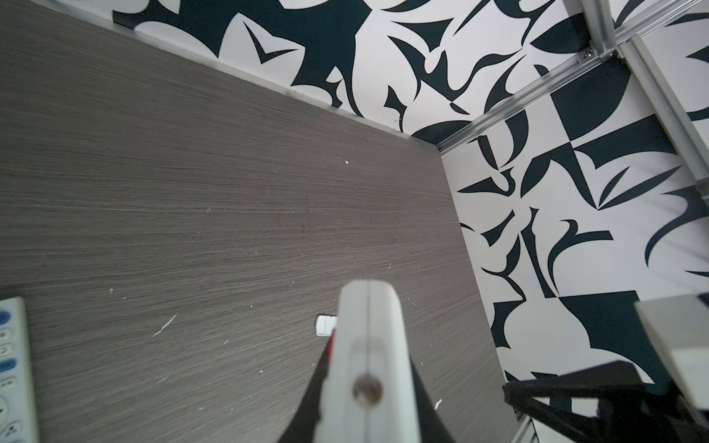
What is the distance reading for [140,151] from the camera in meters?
0.285

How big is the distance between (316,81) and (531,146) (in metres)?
0.568

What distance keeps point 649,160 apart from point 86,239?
89.2cm

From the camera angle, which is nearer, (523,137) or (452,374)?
(452,374)

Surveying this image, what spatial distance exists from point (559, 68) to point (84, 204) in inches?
34.82

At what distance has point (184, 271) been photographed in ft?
0.908

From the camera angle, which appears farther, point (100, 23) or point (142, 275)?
point (100, 23)

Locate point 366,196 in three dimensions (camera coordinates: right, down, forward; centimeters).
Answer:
(0.6, -2.9, 50.7)

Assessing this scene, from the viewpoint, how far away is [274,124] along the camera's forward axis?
0.417 meters

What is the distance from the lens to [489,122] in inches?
28.48

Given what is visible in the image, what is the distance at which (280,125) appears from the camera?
424 mm

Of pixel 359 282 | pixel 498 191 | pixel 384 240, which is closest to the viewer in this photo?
pixel 359 282

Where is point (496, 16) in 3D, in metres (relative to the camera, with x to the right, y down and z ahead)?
(0.240, -0.330, 0.449)

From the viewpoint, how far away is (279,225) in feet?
1.201

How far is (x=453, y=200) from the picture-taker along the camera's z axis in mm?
817

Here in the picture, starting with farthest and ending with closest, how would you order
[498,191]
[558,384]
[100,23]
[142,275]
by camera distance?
[498,191] → [100,23] → [142,275] → [558,384]

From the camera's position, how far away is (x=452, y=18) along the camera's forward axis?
0.436 m

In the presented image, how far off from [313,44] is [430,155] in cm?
44.2

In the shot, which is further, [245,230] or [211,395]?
[245,230]

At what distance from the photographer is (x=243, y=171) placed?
0.356 metres

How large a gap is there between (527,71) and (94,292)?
83.5 cm

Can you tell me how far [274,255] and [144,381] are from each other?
0.168m

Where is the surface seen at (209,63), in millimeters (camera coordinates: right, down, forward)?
(-242, -218, 390)
